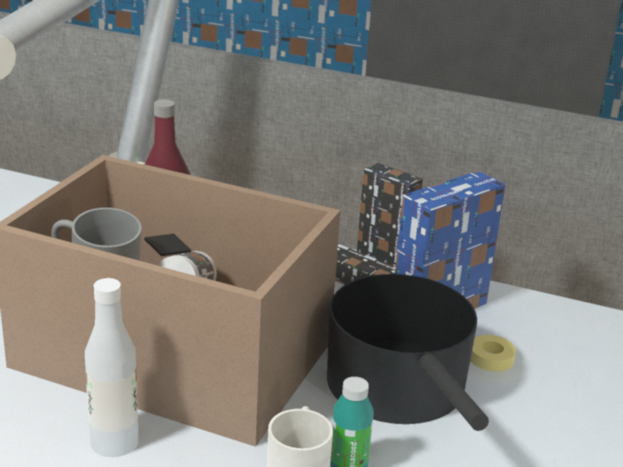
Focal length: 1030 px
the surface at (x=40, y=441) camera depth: 4.2 ft.
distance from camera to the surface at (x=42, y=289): 4.4 ft.
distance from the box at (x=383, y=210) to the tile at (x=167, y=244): 1.3 ft.
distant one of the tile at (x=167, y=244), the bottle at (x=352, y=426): The tile.
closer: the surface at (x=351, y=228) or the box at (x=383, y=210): The box at (x=383, y=210).
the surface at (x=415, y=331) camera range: 5.0 ft.
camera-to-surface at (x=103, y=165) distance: 5.0 ft.
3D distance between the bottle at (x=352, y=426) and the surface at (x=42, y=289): 1.4 ft.
